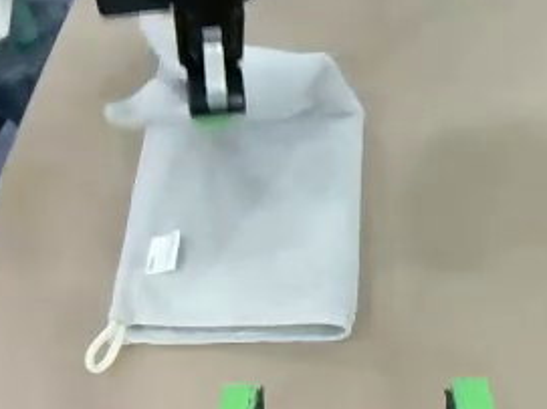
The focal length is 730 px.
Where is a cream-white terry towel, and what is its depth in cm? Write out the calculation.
Location: (243, 230)
Endpoints: (133, 194), (360, 212)
Apparent size = √((360 − 133)² + (212 − 194)²) = 228 px
Physical size ≈ 17.3 cm
Distance from the camera = focal length × physical size / apparent size = 730 × 17.3 / 228 = 55.4 cm
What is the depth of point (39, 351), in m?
0.466
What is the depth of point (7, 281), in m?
0.498
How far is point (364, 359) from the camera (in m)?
0.461
